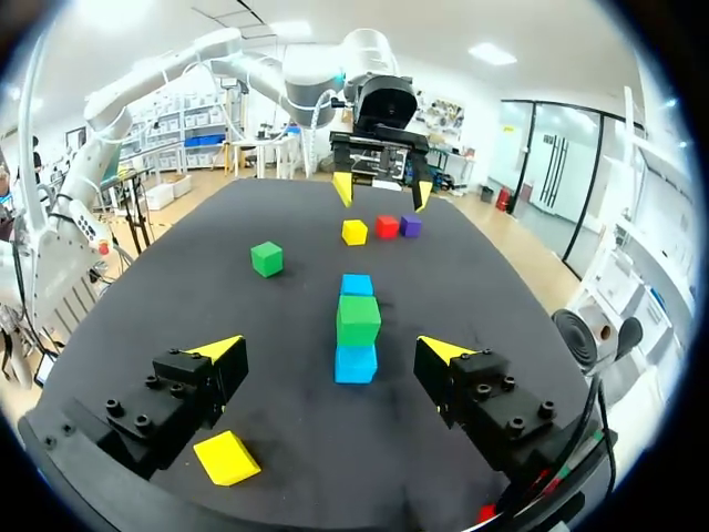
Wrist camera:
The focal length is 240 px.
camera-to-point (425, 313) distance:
0.259 meters
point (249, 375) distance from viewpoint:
0.172 meters
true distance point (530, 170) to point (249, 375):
4.803 meters
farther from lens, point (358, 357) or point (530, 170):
Point (530, 170)
